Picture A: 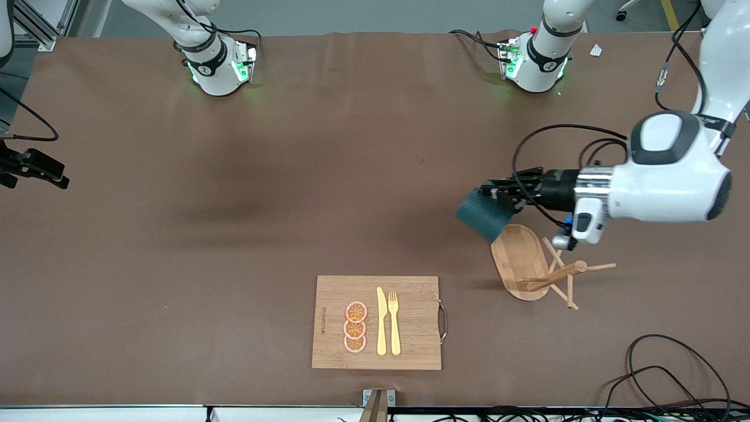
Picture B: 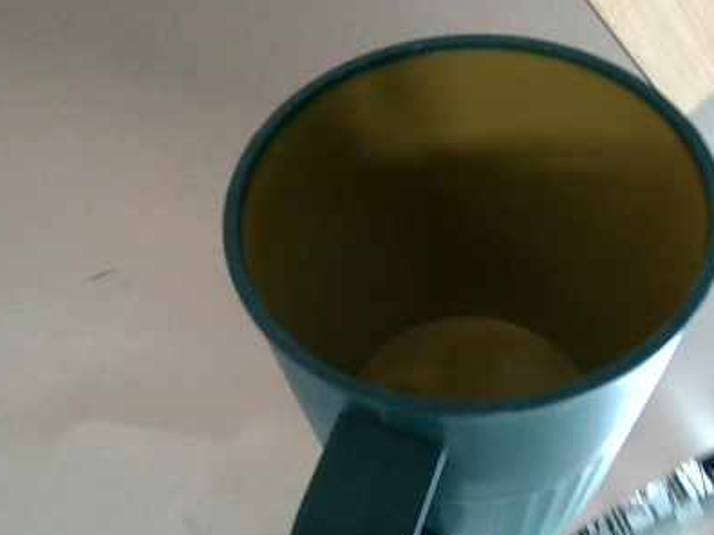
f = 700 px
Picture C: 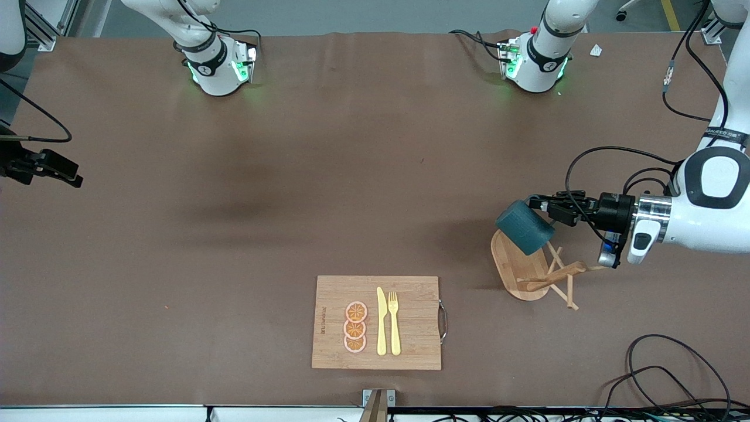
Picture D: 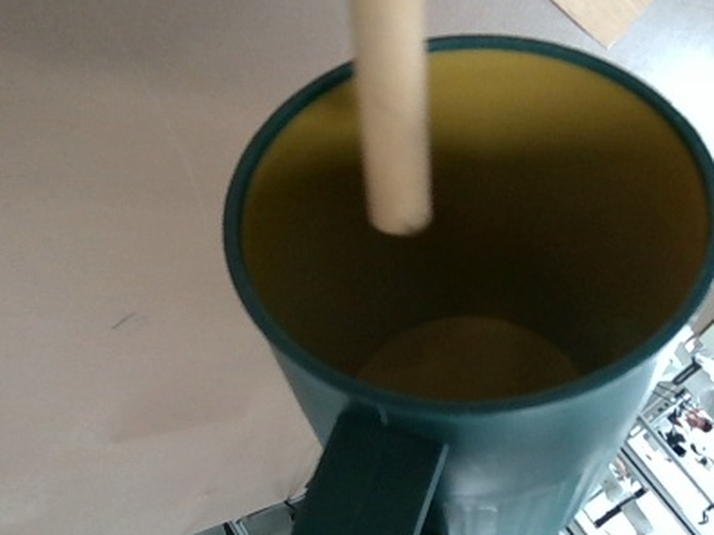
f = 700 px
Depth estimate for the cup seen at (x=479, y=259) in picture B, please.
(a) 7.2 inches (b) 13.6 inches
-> a
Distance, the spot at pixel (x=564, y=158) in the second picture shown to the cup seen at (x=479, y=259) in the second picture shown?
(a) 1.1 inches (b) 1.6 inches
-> b
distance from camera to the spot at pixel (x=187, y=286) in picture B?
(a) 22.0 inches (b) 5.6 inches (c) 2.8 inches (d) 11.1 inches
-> a
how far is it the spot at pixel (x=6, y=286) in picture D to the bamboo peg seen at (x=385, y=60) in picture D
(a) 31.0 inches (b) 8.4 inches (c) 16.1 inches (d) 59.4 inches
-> c
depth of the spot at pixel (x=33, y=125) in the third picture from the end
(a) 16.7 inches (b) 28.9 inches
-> a
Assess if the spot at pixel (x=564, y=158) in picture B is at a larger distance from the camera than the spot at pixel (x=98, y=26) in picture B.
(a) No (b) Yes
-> a
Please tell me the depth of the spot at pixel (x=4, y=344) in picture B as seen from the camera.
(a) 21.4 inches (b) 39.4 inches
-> a
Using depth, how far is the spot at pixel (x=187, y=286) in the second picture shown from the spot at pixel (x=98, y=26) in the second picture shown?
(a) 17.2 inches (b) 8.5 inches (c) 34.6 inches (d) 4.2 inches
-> b
